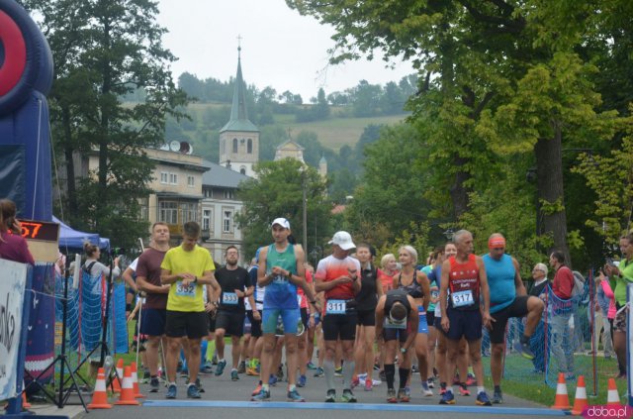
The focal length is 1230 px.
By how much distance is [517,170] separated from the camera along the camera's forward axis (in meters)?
42.5

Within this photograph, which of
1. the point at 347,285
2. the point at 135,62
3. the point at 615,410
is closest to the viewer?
the point at 615,410

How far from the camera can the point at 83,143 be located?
54.7m

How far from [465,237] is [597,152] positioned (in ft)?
85.6

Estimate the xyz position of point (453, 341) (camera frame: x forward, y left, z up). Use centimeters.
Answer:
(1410, -157, -151)

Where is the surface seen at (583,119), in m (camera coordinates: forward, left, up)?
(29.38, -6.37, 2.15)

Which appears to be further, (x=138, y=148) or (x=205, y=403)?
(x=138, y=148)

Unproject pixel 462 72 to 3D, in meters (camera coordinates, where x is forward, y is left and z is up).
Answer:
(31.14, -3.69, 3.46)

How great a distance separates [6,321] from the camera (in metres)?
8.97

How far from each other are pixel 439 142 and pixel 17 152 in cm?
2022

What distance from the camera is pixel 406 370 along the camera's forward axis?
14.4 m

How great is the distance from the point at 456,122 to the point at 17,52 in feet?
62.2

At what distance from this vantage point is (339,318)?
1380 centimetres

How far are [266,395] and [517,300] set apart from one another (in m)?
3.07

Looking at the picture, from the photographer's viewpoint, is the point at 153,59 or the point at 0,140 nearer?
the point at 0,140

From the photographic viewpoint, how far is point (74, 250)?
29672 mm

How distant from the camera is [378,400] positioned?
47.3 feet

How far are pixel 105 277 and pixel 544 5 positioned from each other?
721 centimetres

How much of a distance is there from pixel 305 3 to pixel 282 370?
53.6 ft

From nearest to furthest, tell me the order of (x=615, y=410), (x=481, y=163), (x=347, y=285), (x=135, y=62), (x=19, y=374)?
(x=19, y=374) → (x=615, y=410) → (x=347, y=285) → (x=481, y=163) → (x=135, y=62)

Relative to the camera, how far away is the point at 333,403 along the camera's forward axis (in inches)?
531

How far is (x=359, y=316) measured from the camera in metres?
15.0

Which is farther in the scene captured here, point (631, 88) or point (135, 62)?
point (135, 62)
